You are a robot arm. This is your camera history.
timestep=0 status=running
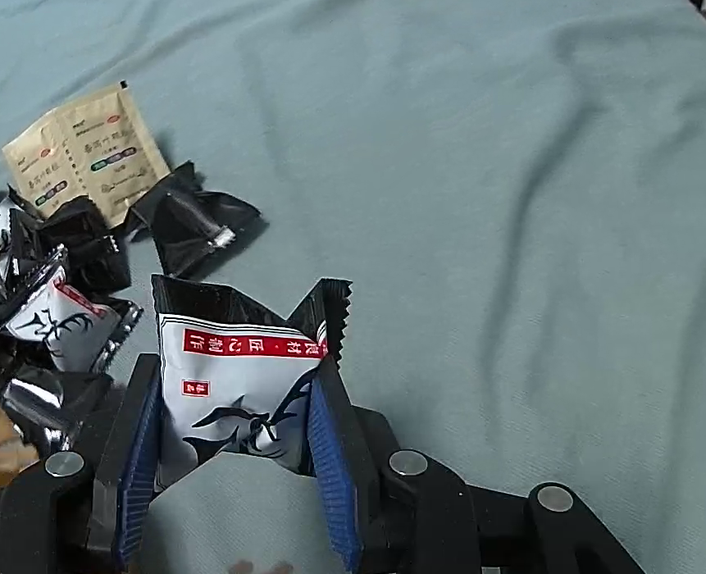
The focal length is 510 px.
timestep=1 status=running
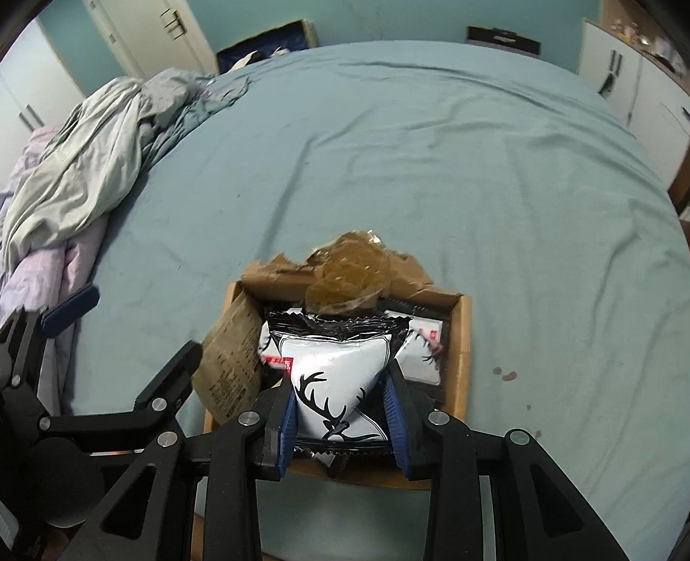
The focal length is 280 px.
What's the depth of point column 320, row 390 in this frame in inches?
3.9 in.
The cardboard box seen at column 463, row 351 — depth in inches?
5.7 in.
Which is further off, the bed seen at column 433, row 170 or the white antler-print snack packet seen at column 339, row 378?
The bed.
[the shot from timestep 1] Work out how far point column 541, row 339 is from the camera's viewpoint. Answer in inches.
7.7 in.
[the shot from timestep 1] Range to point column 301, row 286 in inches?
6.4 in.
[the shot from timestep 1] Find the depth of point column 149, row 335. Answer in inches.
10.9 in.
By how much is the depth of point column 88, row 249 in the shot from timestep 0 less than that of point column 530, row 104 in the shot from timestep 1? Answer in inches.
4.3 in.
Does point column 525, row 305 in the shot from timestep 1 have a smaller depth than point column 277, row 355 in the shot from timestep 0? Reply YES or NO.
NO.
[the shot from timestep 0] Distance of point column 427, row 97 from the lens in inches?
11.4 in.
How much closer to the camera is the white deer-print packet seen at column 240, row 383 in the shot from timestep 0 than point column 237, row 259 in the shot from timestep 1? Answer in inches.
7.7 in.
